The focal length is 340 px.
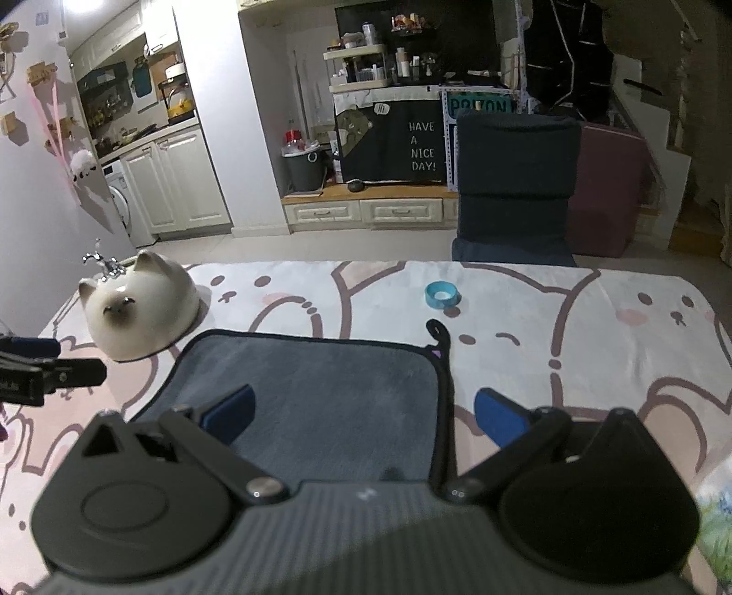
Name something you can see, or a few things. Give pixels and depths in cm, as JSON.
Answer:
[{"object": "towel", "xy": [330, 384], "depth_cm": 31.5}]

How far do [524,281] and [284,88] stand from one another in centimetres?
216.1

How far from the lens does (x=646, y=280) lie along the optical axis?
0.366m

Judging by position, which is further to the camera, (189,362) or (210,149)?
(210,149)

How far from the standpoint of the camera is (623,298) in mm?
350

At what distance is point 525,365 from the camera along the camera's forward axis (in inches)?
12.09

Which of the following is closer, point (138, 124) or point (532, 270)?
point (532, 270)

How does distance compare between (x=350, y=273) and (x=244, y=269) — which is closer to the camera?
(x=350, y=273)

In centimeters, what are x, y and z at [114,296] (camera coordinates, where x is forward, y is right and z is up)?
(33.9, -31.4, 1.9)

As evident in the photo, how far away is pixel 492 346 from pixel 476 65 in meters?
2.039

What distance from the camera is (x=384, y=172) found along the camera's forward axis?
75.03 inches

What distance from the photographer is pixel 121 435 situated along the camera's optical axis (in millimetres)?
66

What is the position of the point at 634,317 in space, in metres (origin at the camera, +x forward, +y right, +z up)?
(0.324, 0.331, -0.007)

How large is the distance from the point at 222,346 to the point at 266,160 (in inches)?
72.61

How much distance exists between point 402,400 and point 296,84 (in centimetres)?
231.8

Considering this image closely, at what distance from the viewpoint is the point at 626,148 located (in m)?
1.148

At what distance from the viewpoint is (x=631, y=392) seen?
25.6 centimetres

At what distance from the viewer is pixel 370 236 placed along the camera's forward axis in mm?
2031
